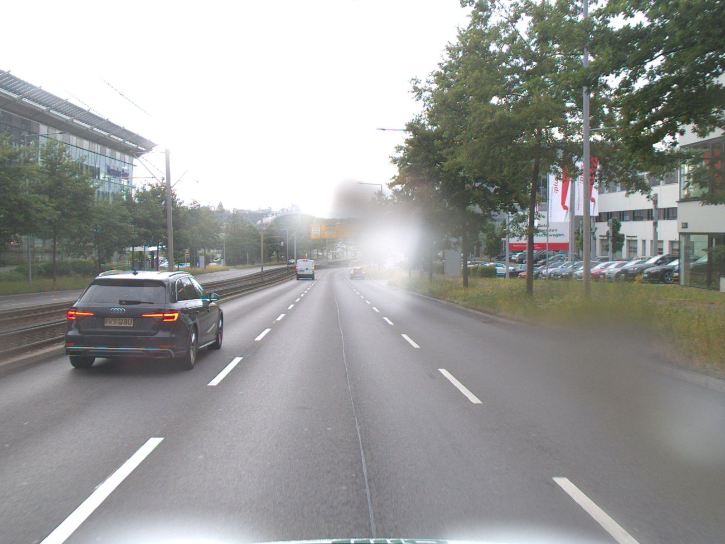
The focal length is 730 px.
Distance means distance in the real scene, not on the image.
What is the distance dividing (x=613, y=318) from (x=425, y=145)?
20.3 metres

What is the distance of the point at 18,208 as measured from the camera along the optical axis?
161 feet

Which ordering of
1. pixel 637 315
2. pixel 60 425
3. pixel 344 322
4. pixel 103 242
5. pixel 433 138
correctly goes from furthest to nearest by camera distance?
pixel 103 242, pixel 433 138, pixel 344 322, pixel 637 315, pixel 60 425

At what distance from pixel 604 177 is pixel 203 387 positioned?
17.9m

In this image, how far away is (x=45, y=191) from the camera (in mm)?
56827

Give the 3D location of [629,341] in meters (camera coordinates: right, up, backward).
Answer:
(4.88, -1.21, -13.47)

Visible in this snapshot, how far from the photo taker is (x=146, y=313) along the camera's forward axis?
9.37m

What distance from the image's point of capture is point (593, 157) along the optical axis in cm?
2273

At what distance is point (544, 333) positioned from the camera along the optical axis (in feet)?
57.1

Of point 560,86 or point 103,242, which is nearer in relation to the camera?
point 560,86

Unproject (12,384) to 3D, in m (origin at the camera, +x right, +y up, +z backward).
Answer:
(-4.50, -1.37, -9.35)

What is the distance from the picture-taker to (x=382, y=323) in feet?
66.9

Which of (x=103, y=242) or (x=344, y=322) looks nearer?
(x=344, y=322)

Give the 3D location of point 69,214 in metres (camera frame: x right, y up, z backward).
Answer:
(-23.30, 4.35, -57.71)

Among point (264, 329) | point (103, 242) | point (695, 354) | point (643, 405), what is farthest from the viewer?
point (103, 242)

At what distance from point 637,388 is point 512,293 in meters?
16.9

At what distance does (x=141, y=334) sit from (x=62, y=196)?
5271 cm

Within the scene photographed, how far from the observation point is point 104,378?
987 cm

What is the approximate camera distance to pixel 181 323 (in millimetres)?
9447

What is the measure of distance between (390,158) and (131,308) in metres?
28.2

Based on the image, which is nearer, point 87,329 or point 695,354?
point 87,329

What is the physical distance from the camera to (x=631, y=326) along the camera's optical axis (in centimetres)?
1444

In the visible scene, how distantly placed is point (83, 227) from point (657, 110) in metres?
53.7
